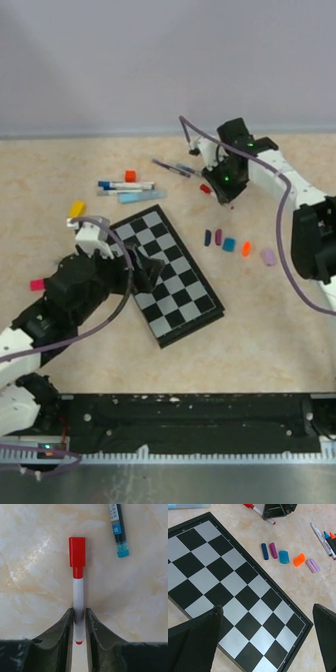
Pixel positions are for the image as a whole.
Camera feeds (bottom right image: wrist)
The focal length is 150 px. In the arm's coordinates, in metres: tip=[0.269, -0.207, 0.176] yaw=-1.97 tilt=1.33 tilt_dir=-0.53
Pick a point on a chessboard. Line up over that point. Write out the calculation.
Chessboard: at (206, 574)
Where the gripper would land: (235, 627)
Gap right in the picture ≈ -0.060 m
Gap up in the picture ≈ 0.082 m
Picture right, in the arm's axes = (cos(yaw), sin(yaw)) = (cos(-1.97), sin(-1.97)) = (-0.389, -0.921)
Picture up, in the arm's axes = (-sin(yaw), cos(yaw)) = (0.921, -0.389)
Move = gap right · picture right + gap up · picture up = -0.060 · (-0.389, -0.921) + 0.082 · (0.921, -0.389) = (0.099, 0.023) m
New position = tip + move = (0.269, -0.207) + (0.099, 0.023) = (0.368, -0.184) m
Length of the move = √(0.099² + 0.023²) = 0.102 m
Lined up already (within 0.02 m)? 0.102 ≥ 0.02, so no
